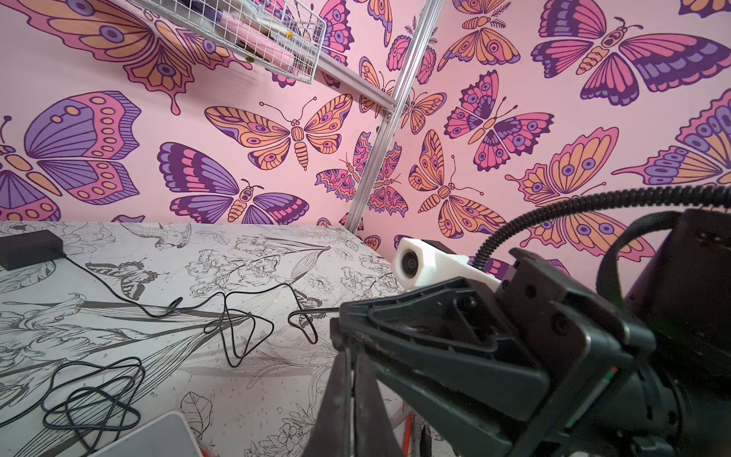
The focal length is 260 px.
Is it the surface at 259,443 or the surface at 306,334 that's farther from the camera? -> surface at 306,334
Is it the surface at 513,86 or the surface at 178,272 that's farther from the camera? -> surface at 513,86
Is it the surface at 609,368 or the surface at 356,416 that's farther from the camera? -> surface at 609,368
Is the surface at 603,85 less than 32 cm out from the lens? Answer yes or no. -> no
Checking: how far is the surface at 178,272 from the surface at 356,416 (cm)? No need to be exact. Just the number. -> 43
